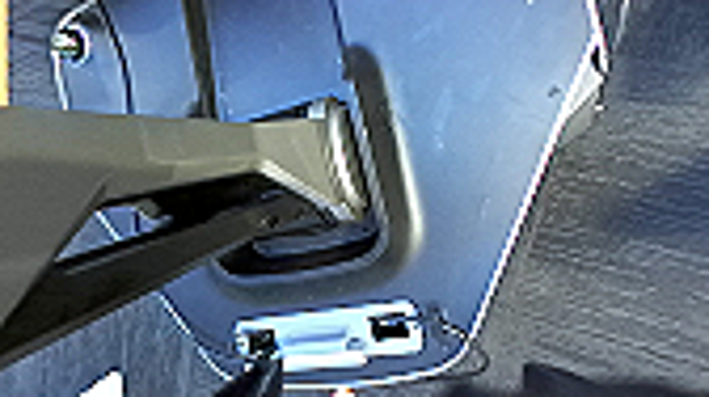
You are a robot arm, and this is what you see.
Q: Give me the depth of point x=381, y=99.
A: Approximately 15.5 in.
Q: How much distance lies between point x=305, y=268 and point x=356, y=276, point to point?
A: My estimate is 2.3 in.
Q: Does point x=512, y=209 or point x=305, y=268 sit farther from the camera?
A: The farther one is point x=305, y=268.
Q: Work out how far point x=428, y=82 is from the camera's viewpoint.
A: Approximately 14.9 in.
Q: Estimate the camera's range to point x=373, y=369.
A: The camera is 17.2 in from point x=373, y=369.
